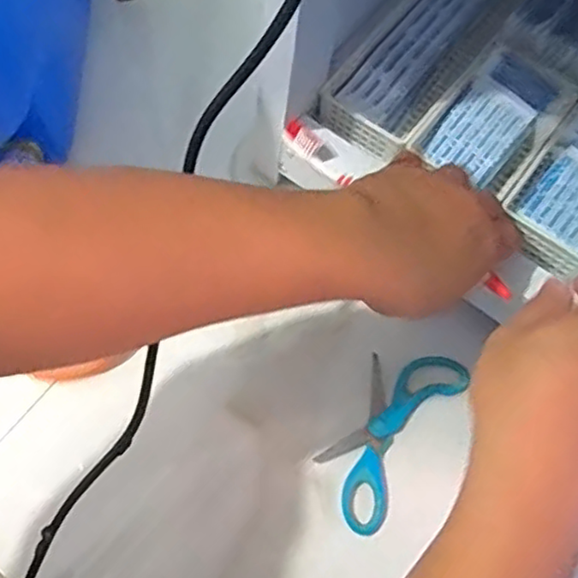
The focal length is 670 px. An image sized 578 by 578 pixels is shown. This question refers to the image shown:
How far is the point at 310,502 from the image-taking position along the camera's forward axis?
47.5 cm

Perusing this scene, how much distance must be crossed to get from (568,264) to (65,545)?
0.39 m

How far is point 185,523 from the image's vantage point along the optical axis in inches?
18.59

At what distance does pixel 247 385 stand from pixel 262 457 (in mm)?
53

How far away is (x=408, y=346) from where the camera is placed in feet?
1.72

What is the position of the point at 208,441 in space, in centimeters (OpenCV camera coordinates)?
(-6.0, 11.2, 49.3)

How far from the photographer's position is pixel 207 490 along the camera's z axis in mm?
482

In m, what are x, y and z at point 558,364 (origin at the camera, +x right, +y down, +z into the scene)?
(0.131, 0.037, 0.337)

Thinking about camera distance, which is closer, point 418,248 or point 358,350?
point 418,248

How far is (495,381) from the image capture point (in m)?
0.35

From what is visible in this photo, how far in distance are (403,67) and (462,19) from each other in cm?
7.4

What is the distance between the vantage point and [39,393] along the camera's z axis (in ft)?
1.57

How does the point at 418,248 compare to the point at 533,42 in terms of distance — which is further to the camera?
the point at 533,42

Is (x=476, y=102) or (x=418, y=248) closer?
(x=418, y=248)

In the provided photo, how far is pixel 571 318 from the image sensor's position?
13.91 inches

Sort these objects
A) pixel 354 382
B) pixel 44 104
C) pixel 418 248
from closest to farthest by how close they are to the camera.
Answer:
pixel 418 248 < pixel 44 104 < pixel 354 382

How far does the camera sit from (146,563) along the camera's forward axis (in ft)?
1.51

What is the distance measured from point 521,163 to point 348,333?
175 millimetres

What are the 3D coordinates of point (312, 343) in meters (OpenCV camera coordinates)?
(0.018, 0.042, 0.513)

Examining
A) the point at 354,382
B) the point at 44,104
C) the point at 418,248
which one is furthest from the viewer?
the point at 354,382

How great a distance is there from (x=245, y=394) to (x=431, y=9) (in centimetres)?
33.6

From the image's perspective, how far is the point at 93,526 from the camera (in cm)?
46.5

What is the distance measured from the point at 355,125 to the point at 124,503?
0.32 meters
